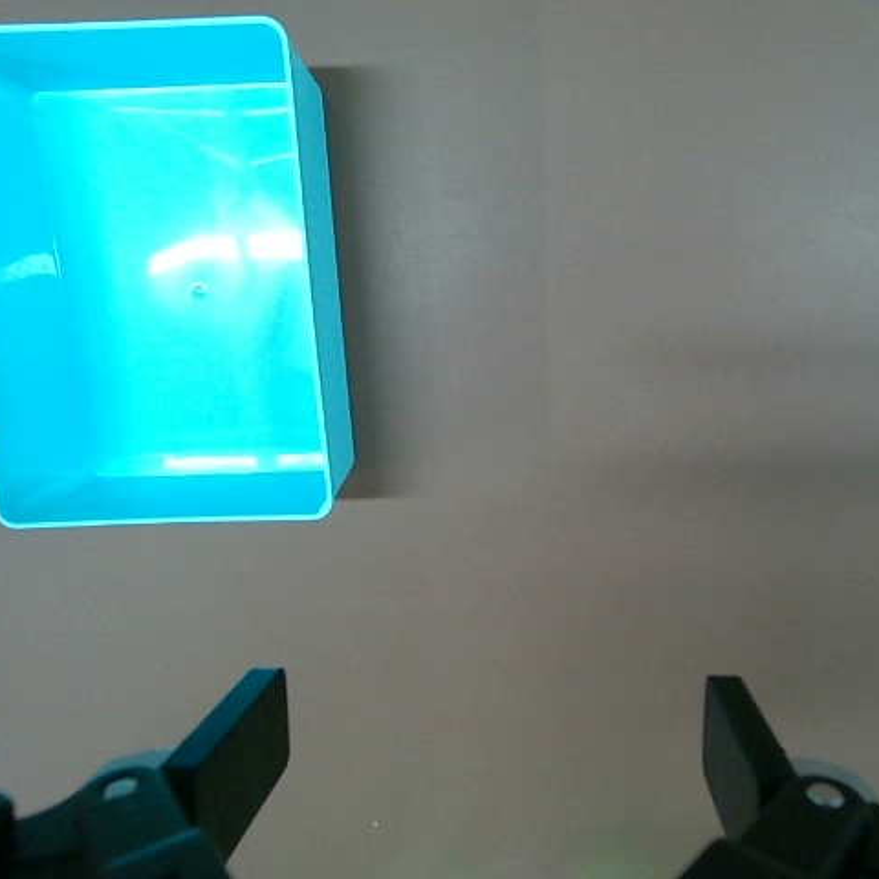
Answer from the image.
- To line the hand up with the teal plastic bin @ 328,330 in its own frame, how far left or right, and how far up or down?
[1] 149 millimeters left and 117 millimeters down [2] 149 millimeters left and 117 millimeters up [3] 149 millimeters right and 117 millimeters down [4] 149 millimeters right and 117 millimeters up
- 2
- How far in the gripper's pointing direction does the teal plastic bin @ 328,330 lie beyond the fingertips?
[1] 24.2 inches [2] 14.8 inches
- 2
